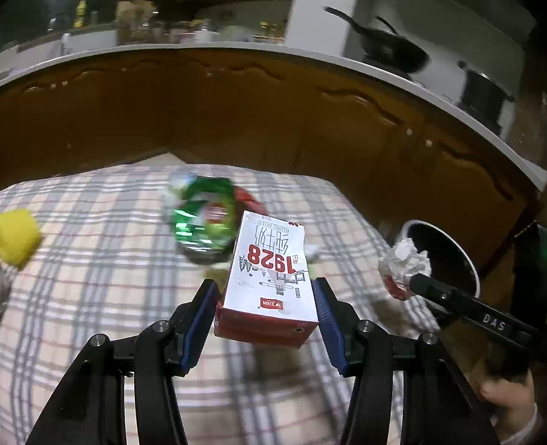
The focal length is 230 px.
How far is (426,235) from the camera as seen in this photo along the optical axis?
0.392 m

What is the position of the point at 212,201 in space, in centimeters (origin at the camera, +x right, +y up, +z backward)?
(-6.7, 2.4, -24.4)

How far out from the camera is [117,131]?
0.997 meters

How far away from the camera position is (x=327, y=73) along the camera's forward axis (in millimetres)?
623

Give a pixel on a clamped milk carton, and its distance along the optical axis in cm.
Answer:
[270, 278], 11.5 cm

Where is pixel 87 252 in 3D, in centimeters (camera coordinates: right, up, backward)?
(-22.2, -3.6, -20.2)

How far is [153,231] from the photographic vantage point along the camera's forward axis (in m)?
0.258

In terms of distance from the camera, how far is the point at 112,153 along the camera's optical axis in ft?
3.426

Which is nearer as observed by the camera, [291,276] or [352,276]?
[291,276]

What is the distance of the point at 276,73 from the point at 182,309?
0.880 metres

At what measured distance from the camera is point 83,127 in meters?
0.797

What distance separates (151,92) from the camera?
1.026 meters

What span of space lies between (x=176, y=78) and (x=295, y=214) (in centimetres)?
123.3

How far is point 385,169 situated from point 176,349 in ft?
2.450

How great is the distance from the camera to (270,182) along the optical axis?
0.401 metres

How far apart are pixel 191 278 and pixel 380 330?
0.659ft

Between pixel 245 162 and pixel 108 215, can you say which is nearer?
pixel 108 215
